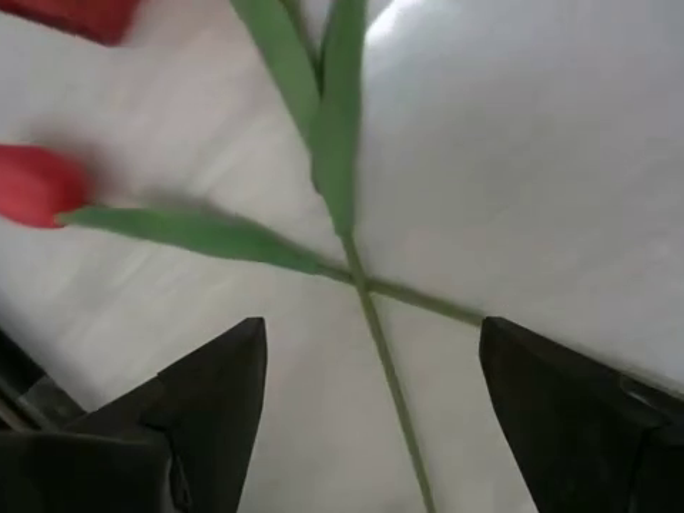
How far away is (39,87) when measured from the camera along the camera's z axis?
0.19m

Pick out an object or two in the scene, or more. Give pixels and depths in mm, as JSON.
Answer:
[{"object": "red tulip", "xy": [20, 181], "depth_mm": 171}]

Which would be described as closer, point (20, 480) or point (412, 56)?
point (20, 480)

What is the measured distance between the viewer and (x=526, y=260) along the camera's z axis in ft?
0.58

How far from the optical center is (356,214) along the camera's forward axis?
0.598 feet

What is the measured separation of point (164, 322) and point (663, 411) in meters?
0.20

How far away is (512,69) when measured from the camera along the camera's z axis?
0.16 meters

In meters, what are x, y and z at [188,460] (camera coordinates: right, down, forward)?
(-0.021, 0.028, 0.063)

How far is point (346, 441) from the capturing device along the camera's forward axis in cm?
21.8

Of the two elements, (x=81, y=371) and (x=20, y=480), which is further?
(x=81, y=371)

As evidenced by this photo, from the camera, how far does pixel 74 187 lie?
0.18 m

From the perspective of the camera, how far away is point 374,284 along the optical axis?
0.19 metres

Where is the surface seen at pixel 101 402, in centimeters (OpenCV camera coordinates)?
(-12.7, 7.7, 23.8)

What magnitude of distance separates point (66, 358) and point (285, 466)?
0.13 m

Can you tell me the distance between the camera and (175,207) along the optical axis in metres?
0.20

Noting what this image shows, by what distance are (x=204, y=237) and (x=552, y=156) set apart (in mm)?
136

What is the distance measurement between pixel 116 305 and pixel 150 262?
3.1cm
